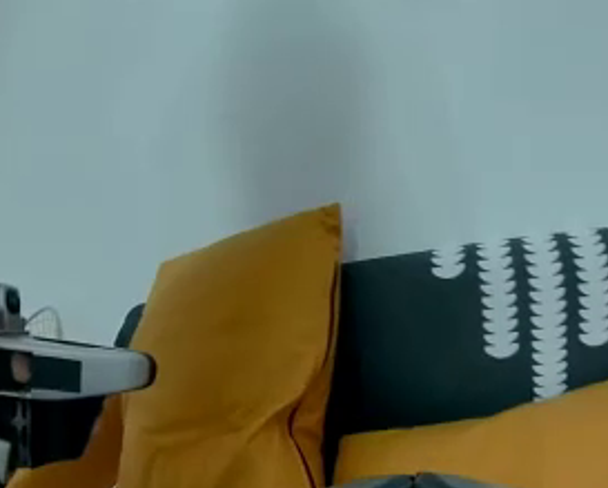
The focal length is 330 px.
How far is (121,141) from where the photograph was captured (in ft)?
2.381

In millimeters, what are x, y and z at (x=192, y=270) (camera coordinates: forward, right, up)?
(565, -180, -40)

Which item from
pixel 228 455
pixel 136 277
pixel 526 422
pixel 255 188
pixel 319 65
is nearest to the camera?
pixel 526 422

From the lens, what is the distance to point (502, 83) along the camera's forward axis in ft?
1.297

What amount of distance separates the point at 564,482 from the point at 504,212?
0.366m

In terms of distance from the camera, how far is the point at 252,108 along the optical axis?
573 mm

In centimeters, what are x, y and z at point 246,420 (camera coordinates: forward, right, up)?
(35.4, -7.3, -19.0)

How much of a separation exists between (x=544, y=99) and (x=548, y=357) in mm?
364

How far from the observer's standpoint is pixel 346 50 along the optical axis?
1.583 feet

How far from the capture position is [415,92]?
0.453 metres

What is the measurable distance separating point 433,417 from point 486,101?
0.476 metres

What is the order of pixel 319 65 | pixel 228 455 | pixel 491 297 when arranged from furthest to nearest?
pixel 319 65
pixel 491 297
pixel 228 455

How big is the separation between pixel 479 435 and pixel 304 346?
23.3 cm

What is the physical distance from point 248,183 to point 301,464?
450mm

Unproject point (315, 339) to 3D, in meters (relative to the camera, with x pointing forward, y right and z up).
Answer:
(0.416, 0.011, -0.118)

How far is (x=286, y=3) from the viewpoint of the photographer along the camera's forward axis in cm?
50.4

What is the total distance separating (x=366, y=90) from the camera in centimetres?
48.3

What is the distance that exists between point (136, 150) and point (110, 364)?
23.88 inches

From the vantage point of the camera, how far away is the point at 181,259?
0.626 m

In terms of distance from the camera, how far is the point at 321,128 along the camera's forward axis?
0.528 meters

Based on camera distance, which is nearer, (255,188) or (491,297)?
(491,297)

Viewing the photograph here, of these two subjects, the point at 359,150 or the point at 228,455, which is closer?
the point at 228,455
